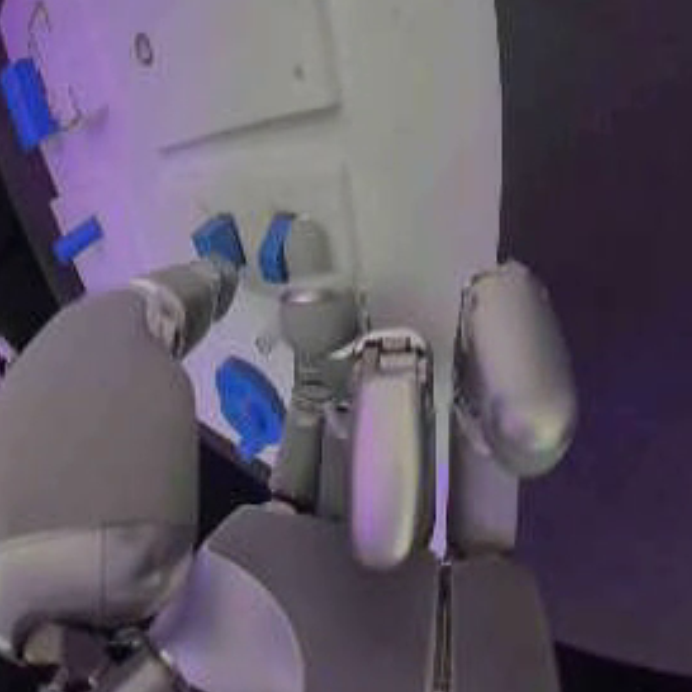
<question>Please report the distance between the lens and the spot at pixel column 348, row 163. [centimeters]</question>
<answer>About 11.8 cm.</answer>
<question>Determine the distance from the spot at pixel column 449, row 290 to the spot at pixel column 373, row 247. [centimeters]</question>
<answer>Roughly 3.2 cm.</answer>
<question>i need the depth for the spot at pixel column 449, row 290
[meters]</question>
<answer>0.128 m from the camera.</answer>
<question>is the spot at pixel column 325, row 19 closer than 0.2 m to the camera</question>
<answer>yes</answer>
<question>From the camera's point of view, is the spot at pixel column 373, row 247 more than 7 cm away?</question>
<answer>yes</answer>
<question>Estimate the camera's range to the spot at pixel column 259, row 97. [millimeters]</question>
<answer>Roughly 109 mm from the viewpoint.</answer>
